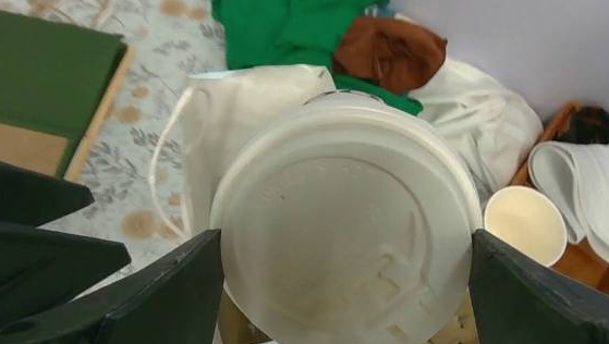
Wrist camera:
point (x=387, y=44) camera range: 58.9 cm
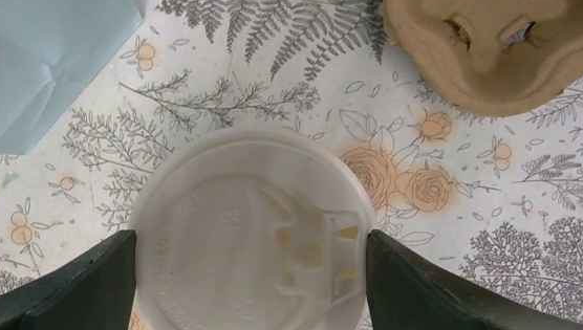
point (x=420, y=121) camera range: 28.8 cm
